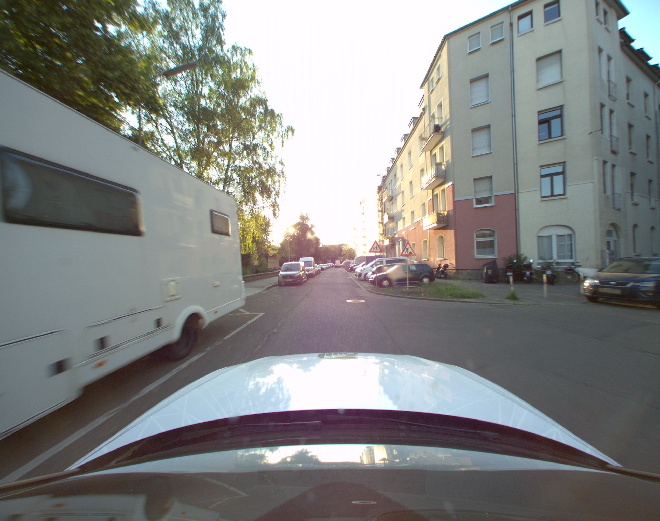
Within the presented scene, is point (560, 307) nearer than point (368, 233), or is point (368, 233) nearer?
point (560, 307)

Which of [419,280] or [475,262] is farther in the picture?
[475,262]

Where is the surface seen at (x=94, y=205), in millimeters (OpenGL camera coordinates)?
(-2697, 589, -2772)

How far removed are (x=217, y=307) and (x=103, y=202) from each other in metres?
2.77

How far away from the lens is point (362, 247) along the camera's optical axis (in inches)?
2561

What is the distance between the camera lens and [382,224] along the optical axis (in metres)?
43.1

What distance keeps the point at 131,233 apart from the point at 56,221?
28.4 inches

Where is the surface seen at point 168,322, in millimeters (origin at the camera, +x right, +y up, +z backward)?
(-2461, -928, -3669)

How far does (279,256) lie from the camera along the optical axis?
5536 cm

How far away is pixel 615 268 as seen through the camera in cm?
848

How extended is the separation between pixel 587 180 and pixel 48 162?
21241 millimetres

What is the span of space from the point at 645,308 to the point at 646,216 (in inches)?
699

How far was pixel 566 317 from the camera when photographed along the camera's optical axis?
258 inches

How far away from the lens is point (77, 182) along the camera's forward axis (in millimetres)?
2577

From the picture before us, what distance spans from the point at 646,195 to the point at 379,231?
29152 millimetres

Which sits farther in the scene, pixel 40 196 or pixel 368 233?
pixel 368 233

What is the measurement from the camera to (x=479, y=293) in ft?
34.1

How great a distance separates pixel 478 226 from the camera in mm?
16950

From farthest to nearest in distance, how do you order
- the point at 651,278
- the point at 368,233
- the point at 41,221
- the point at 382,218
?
the point at 368,233 → the point at 382,218 → the point at 651,278 → the point at 41,221

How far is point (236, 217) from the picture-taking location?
20.8 feet

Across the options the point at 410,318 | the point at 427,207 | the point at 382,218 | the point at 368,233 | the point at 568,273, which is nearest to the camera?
the point at 410,318

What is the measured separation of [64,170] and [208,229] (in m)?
2.56

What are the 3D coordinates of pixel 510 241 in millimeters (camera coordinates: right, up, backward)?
(11403, 1146, -16030)
